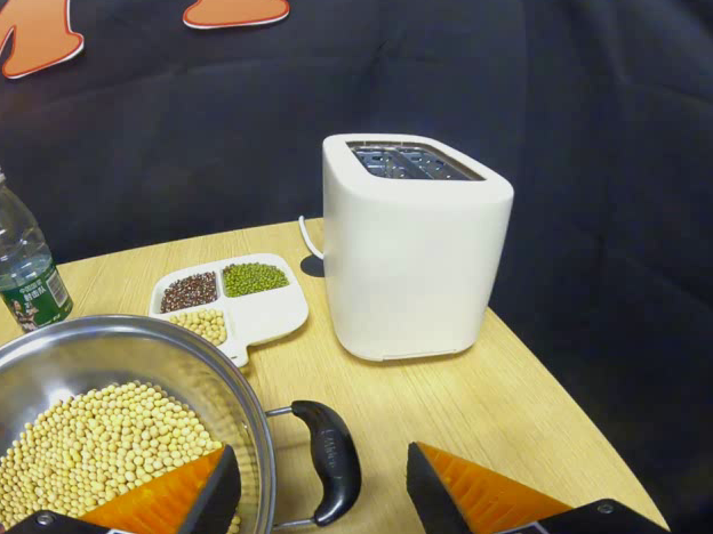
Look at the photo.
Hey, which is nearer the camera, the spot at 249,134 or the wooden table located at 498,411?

The wooden table located at 498,411

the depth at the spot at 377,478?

185 mm

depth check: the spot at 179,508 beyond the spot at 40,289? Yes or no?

No

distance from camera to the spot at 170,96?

436 mm

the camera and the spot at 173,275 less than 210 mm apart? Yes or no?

No

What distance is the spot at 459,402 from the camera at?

241 mm

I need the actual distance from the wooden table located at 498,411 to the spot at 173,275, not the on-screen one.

354 mm

